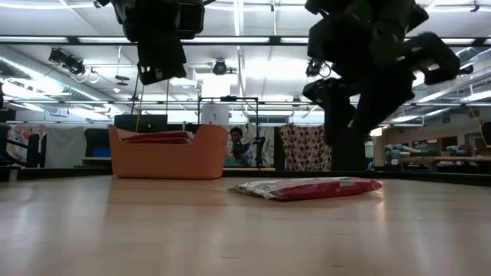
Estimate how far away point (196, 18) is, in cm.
36.3
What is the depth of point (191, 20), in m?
0.363
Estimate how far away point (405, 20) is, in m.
0.298
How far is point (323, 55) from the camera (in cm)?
30.3
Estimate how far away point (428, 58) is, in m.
0.226
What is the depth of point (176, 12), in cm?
30.4
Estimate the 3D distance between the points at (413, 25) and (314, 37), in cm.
16.0
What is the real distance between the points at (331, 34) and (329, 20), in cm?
1.7
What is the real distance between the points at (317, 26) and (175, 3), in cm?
17.0
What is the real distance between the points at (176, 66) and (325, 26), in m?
0.181
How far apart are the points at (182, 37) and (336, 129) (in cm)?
26.9
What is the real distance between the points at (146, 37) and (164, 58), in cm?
3.5
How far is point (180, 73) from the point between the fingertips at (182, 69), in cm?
1.0
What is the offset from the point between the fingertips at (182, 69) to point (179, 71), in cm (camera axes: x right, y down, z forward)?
-0.6, 0.0, 0.9
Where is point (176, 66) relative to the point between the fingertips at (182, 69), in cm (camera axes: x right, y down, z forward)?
-1.1, -0.8, 1.3
